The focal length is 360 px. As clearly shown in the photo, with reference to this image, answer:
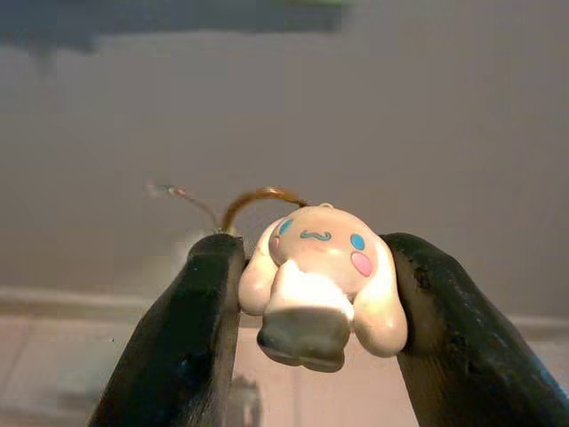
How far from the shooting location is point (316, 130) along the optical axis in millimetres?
376

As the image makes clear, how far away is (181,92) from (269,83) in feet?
0.29

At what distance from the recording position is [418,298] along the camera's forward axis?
75mm

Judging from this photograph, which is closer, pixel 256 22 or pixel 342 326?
pixel 342 326

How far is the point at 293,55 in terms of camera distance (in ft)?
1.03

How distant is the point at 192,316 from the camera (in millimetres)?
64

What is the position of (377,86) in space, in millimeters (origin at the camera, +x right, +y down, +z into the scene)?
(91, -117, 336)

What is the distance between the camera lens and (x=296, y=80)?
1.099 ft

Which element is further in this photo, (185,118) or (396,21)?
(185,118)

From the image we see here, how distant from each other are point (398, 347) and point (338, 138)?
0.33 metres

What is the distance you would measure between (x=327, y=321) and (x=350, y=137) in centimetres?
33.2

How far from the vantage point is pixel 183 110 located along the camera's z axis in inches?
14.50

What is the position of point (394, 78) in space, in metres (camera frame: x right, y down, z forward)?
(0.105, -0.122, 0.329)

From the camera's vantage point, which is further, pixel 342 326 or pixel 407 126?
pixel 407 126

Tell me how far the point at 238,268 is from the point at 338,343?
0.099ft

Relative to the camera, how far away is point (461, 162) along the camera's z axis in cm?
40.2

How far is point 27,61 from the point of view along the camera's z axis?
33.5cm
